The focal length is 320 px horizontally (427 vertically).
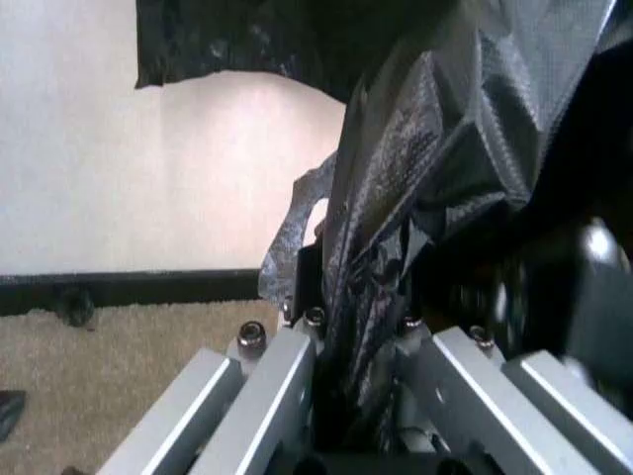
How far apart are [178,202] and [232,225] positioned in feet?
0.27

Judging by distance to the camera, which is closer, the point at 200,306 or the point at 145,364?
the point at 145,364

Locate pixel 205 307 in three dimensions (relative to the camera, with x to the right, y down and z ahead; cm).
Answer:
(-18.2, 8.3, 53.7)

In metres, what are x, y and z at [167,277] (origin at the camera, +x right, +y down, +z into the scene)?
(-0.229, 0.043, 0.501)

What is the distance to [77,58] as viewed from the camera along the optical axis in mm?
324

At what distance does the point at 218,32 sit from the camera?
0.32 metres

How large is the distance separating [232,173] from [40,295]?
297mm

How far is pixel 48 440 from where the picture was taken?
14.57 inches

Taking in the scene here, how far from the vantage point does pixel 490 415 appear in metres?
0.07

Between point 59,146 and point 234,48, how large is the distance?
219 millimetres

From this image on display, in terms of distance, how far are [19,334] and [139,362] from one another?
154 millimetres

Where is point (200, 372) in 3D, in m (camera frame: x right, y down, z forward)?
(-0.027, 0.023, 0.076)

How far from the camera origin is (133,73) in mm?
347

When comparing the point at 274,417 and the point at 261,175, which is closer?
the point at 274,417

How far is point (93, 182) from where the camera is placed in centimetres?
39.4

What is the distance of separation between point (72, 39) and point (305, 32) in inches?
9.26

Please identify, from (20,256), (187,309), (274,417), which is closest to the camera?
(274,417)

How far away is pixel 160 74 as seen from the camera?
290mm

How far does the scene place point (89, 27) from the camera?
0.31 meters

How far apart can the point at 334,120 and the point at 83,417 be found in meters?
0.43

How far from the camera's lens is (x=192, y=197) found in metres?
0.45

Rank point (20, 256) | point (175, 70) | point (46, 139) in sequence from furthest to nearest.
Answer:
1. point (20, 256)
2. point (46, 139)
3. point (175, 70)
